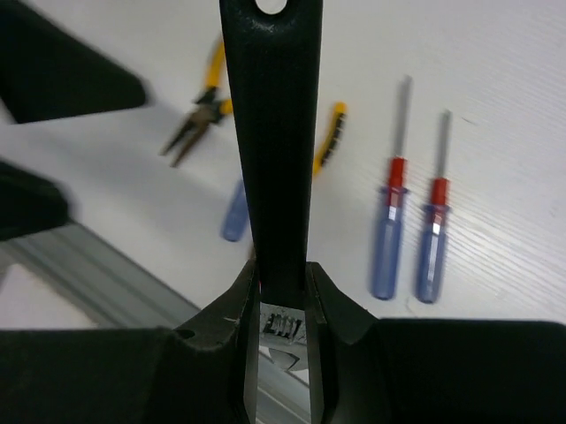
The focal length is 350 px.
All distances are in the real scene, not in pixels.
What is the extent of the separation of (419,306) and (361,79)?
20.4cm

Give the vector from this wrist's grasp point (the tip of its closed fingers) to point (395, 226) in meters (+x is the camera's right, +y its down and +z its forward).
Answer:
(0.091, -0.013, 0.136)

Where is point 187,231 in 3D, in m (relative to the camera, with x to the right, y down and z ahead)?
(-0.101, 0.018, 0.351)

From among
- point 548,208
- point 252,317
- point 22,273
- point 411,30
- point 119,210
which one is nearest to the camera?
point 252,317

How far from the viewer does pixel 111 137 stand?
375 millimetres

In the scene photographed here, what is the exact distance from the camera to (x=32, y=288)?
0.396 meters

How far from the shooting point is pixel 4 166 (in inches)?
3.62

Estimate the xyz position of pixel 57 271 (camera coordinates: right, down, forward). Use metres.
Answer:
(-0.267, 0.066, 0.398)

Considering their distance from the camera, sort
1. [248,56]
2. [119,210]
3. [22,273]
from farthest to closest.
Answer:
[22,273]
[119,210]
[248,56]

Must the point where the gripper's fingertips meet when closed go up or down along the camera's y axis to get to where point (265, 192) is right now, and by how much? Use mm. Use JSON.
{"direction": "up", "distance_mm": 30}

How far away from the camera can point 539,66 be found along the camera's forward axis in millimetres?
272

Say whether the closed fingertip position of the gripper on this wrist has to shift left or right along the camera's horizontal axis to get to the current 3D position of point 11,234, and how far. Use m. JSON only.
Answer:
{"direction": "left", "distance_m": 0.077}

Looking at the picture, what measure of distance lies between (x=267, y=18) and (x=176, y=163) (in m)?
0.294

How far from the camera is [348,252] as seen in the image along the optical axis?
0.309m

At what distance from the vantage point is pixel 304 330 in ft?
0.524

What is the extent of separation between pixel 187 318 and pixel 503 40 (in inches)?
14.91

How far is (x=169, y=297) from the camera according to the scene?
0.358m

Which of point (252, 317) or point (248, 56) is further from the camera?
point (252, 317)

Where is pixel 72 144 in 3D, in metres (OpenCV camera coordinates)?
(-0.242, -0.079, 0.388)

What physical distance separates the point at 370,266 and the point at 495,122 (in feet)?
0.513

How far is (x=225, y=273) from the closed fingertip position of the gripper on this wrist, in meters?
0.203

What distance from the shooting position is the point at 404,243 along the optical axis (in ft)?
0.973

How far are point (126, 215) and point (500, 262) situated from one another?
0.359 metres

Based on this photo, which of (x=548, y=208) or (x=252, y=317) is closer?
(x=252, y=317)

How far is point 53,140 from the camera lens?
0.396 meters

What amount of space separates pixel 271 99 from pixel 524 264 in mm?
274
